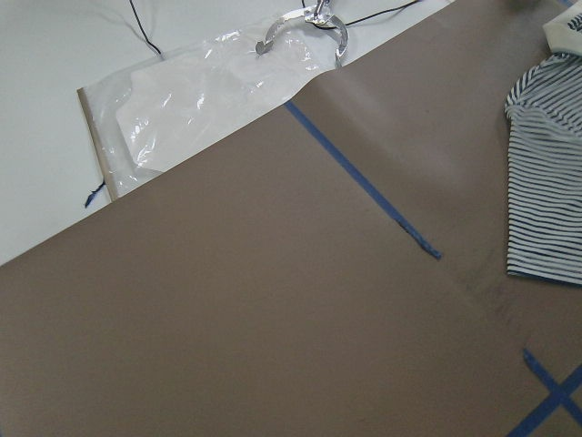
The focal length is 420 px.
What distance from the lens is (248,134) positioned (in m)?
0.50

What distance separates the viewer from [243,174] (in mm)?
471

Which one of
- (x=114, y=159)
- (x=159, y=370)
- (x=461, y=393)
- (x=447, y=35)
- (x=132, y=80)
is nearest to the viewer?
(x=461, y=393)

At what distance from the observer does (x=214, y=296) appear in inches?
16.08

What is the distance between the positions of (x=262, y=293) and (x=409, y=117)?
0.27 meters

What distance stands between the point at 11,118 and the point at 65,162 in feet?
0.48

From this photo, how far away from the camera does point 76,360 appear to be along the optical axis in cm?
38.8

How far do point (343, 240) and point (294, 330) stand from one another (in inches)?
4.01

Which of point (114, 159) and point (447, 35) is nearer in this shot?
point (447, 35)

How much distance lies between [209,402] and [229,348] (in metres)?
0.05

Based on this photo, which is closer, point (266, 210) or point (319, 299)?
point (319, 299)

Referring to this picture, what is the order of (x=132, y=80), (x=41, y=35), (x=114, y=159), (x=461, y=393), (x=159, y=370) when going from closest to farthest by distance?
(x=461, y=393), (x=159, y=370), (x=114, y=159), (x=132, y=80), (x=41, y=35)

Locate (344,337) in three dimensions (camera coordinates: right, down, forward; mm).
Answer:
(48, 105, 382)

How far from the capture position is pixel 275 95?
2.175 ft

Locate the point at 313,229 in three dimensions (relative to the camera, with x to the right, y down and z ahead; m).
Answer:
(0.022, 0.009, 0.435)

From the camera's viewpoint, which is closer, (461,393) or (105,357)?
(461,393)

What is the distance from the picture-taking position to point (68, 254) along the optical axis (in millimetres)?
438

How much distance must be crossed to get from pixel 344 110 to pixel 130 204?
0.876 ft

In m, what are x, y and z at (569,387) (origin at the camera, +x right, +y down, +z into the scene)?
(0.232, 0.139, 0.351)

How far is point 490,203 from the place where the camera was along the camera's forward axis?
435 millimetres

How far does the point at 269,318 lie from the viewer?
395mm

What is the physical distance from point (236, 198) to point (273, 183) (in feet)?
0.14

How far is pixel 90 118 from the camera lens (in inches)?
25.92
